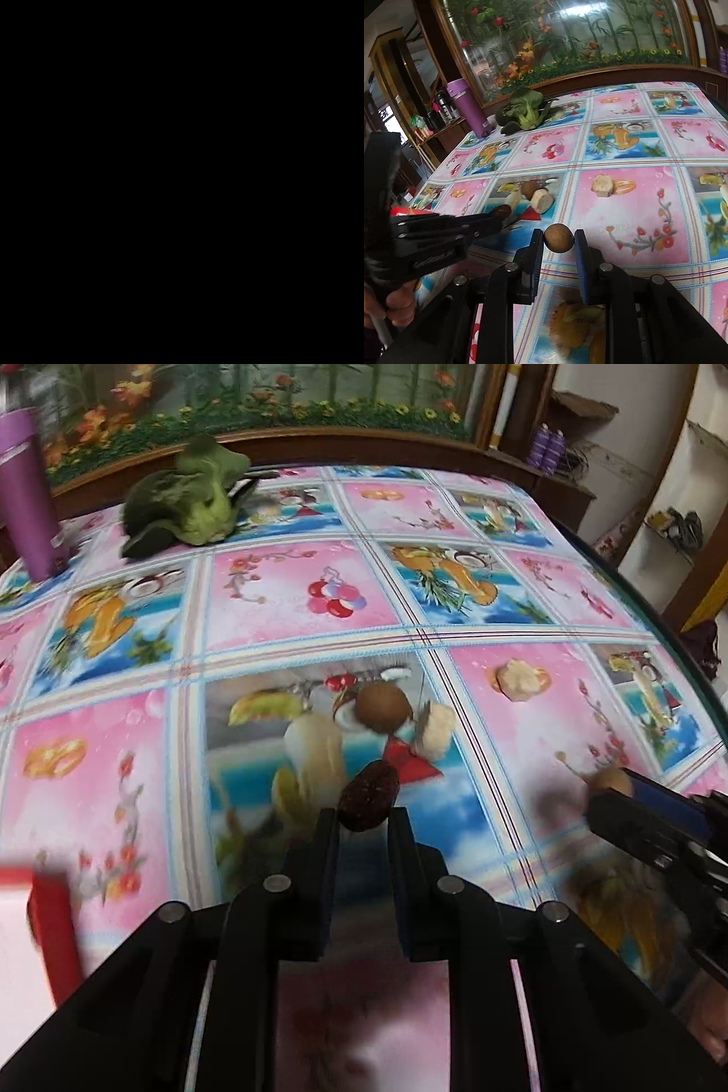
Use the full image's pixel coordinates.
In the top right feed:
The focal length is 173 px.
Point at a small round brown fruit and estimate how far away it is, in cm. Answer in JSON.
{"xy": [558, 238], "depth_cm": 11.2}
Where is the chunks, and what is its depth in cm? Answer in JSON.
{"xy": [542, 200], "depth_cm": 19.4}
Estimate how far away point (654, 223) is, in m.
0.150
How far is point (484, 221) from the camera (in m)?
0.162
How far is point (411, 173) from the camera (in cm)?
260.0
